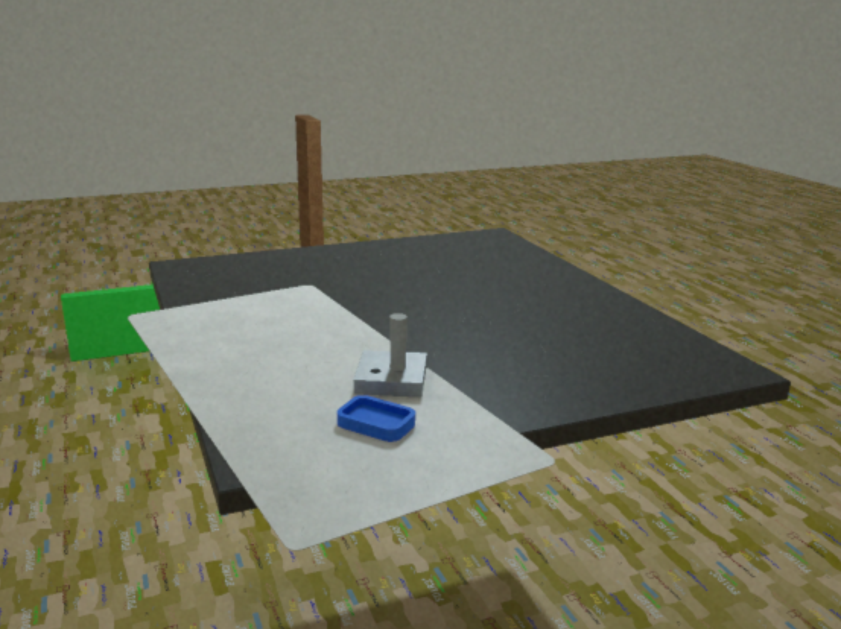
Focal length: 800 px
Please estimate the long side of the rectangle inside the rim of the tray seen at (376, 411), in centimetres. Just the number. 7.1
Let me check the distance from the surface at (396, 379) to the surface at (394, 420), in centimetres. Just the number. 8.0
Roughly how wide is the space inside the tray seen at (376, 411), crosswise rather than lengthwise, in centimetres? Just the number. 4.5
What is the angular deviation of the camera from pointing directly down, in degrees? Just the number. 69
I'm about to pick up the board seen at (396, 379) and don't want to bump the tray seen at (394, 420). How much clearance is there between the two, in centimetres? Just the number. 3.2
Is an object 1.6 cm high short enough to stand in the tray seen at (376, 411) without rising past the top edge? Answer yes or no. No.
